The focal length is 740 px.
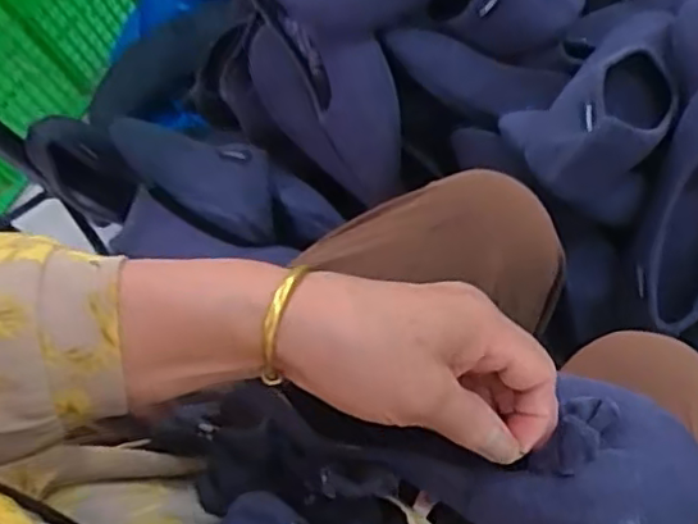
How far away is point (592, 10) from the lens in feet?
2.415

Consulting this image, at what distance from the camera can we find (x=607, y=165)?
0.567 metres

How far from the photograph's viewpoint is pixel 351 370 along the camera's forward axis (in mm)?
292

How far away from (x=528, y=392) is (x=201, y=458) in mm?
186

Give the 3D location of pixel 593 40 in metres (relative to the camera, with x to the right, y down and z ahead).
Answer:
(0.233, -0.208, 0.691)

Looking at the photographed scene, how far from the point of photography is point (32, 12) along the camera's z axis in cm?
106.0

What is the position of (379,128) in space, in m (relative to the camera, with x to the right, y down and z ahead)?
(0.037, -0.125, 0.746)

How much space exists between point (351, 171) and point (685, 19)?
13.66 inches

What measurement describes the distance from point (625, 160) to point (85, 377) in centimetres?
42.8

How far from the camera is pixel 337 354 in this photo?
0.957ft

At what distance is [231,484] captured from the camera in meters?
0.378

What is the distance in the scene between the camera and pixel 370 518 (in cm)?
37.0

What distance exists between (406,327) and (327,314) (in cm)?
3.1

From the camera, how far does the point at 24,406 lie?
31.4cm

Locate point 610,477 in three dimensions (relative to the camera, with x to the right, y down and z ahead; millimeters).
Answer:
(124, 102, 325)

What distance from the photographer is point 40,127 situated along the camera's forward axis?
907mm
